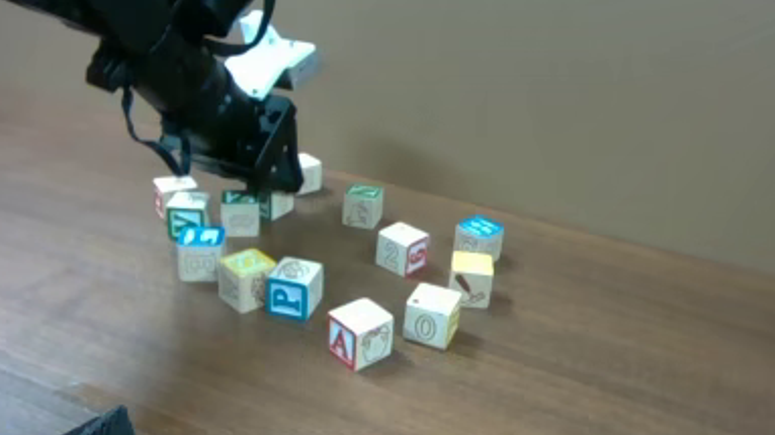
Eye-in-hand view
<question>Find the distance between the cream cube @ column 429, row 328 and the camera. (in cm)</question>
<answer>42.8 cm</answer>
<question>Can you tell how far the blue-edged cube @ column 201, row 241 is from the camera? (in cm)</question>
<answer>46.7 cm</answer>
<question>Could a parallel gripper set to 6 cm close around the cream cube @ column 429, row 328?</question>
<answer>yep</answer>
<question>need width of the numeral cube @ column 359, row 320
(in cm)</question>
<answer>3.7 cm</answer>
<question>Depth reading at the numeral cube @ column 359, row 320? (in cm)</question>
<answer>40.1 cm</answer>
